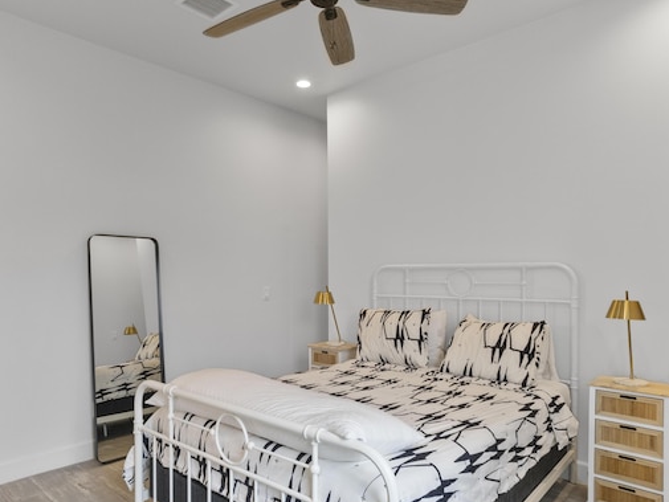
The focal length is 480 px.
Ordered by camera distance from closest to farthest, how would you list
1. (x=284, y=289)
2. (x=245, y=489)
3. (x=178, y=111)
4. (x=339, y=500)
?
(x=339, y=500), (x=245, y=489), (x=178, y=111), (x=284, y=289)

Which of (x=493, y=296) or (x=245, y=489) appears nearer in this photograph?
(x=245, y=489)

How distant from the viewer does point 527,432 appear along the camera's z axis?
2278 mm

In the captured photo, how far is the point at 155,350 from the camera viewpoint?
3683 millimetres

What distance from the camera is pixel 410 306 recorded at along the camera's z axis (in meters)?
3.77

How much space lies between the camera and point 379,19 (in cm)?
314

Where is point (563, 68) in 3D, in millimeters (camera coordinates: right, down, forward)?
(1463, -1168, 3086)

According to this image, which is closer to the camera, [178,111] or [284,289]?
[178,111]

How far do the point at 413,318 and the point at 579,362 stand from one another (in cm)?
106

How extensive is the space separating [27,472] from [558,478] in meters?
3.26

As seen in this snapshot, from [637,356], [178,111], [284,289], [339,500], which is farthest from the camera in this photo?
[284,289]

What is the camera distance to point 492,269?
3374 mm

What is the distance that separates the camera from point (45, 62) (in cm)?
317

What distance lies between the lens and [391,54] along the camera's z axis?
12.0 feet

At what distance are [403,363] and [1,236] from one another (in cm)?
270

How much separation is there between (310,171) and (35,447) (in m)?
3.34

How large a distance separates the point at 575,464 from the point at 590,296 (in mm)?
1019

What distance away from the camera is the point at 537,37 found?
10.5ft

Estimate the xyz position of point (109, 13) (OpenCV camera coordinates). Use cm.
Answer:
(-143, -150, 302)

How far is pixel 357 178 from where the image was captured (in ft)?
13.7

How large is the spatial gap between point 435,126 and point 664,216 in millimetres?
1649

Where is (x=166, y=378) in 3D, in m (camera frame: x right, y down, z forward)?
(-1.32, 1.00, 3.77)

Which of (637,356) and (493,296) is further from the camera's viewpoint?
(493,296)
